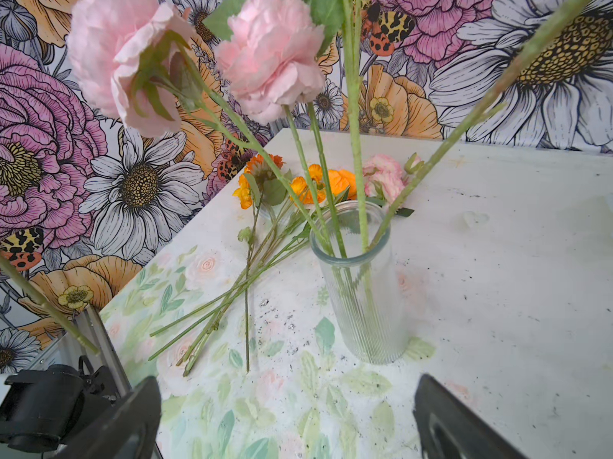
**If this image had been mistakenly mirrored left-to-right, on which side of the vase would the pink flower at column 267, row 64 appear, right or left?**
right

**For someone opposite the camera, to bring the serrated green leaf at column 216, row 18 closer to the vase, should I say move it to your right or left?**
left

